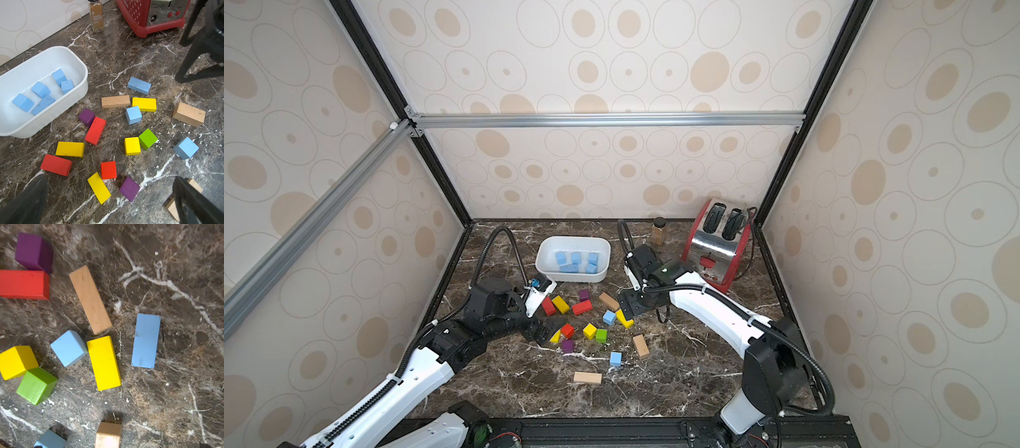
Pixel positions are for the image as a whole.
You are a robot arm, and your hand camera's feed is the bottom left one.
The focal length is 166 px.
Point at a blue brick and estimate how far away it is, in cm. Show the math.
Position in the image: (145, 341)
Endpoints: (134, 339), (157, 342)
Size in the image = sqrt((157 - 134)**2 + (342 - 339)**2) = 23 px
True size ~ 2.9 cm
Depth = focal length * true size / size in the image = 166 * 2.9 / 23 = 20.9 cm
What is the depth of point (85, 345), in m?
0.212
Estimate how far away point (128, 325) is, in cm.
21.6
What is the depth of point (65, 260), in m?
0.215
